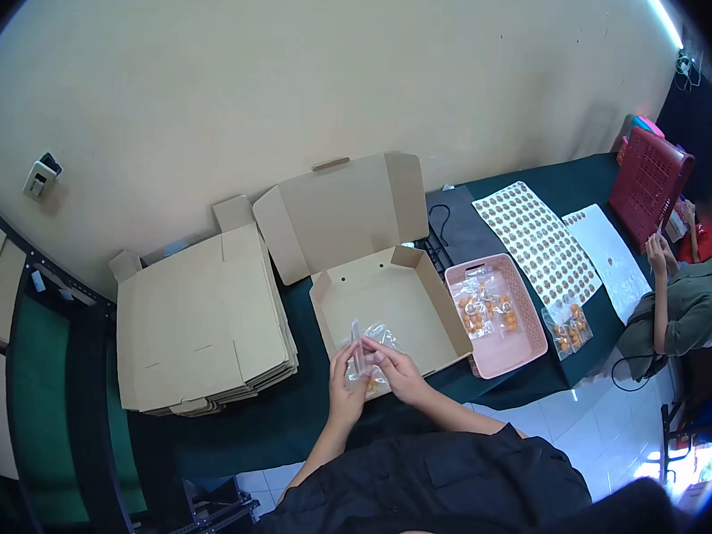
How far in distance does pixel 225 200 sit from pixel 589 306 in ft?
3.828

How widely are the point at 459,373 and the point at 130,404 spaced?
32.74 inches

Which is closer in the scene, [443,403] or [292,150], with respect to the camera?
[443,403]

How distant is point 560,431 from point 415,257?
145.3 centimetres

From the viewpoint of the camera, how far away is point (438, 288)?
0.705 meters

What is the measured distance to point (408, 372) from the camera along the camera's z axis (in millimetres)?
399

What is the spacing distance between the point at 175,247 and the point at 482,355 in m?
0.925

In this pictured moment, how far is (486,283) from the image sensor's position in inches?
29.48

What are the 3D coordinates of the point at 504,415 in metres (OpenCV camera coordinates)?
(0.838, 0.823, 1.195)

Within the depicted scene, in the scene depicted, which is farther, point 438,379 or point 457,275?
point 457,275

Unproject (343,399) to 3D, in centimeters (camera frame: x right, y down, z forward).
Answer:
(-1.9, 21.7, 41.0)

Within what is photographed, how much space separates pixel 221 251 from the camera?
2.023 ft

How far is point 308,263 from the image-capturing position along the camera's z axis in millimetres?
801

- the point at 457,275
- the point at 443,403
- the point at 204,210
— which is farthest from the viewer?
the point at 457,275

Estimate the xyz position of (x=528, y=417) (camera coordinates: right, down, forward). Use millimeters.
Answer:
(977, 835, 1135)

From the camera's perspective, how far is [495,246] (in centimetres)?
78.0

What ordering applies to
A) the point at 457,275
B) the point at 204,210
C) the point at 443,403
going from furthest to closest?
the point at 457,275
the point at 204,210
the point at 443,403

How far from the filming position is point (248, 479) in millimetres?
1080

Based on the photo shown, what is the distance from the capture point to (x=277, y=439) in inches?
24.06

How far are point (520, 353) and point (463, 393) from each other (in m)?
0.204

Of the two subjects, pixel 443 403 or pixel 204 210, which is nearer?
pixel 443 403

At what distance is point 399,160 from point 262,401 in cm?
74.4

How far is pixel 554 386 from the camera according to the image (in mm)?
606
